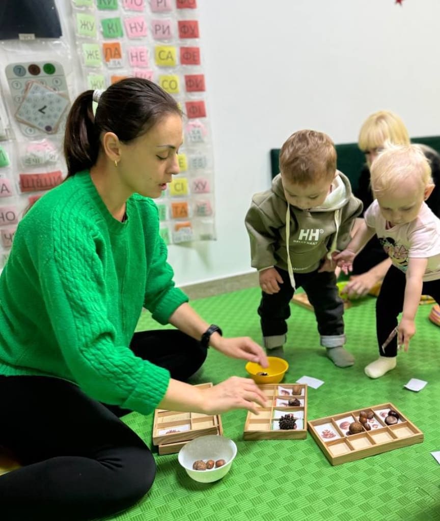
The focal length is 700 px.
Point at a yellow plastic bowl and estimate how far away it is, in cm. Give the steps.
Position in the image: (270, 370)
Edge pixels: (248, 373), (288, 368)
Apparent span = sqrt((288 - 248)^2 + (373 - 368)^2) = 40 px
True span ≈ 10.1 cm
Distance from the camera = focal length * true span / apparent span = 700 * 10.1 / 40 = 176.8 cm
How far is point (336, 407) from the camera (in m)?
1.67
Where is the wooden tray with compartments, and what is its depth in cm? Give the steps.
Position in the image: (365, 438)
Edge pixels: (314, 438), (419, 430)
Apparent span = sqrt((419 - 314)^2 + (438 - 430)^2) = 105 px
True span ≈ 23.2 cm
Distance from the camera = focal length * true span / apparent span = 700 * 23.2 / 105 = 154.7 cm
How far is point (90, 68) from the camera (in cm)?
205.1
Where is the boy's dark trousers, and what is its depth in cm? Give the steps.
Position in the image: (316, 297)
Edge pixels: (259, 314), (342, 302)
Apparent span = sqrt((342 - 259)^2 + (314 - 302)^2) = 84 px
True span ≈ 22.7 cm
Distance from the camera = focal length * true span / apparent span = 700 * 22.7 / 84 = 189.2 cm
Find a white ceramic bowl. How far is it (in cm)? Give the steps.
Position in the image: (205, 454)
Edge pixels: (180, 464), (236, 449)
Apparent span = sqrt((236 - 180)^2 + (464 - 449)^2) = 58 px
True span ≈ 12.5 cm
Distance from the camera = focal length * true span / apparent span = 700 * 12.5 / 58 = 150.9 cm
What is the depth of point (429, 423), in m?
1.59
